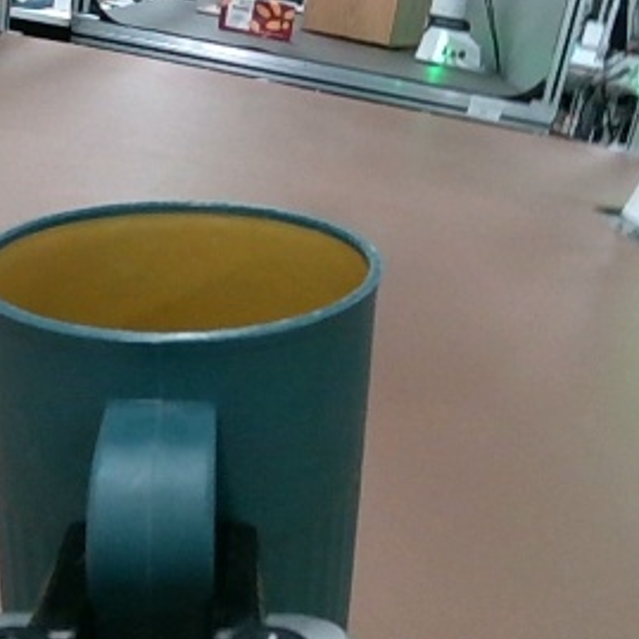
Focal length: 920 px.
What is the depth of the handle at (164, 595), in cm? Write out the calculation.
Real size ~ 1.8 cm
Edge pixels: (89, 595), (212, 595)
Apparent size = 212 - 89 = 123 px
Depth = focal length * real size / apparent size = 920 * 1.8 / 123 = 13.5 cm
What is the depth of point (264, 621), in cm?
13.4
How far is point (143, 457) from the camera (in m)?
0.14
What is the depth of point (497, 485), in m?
0.40
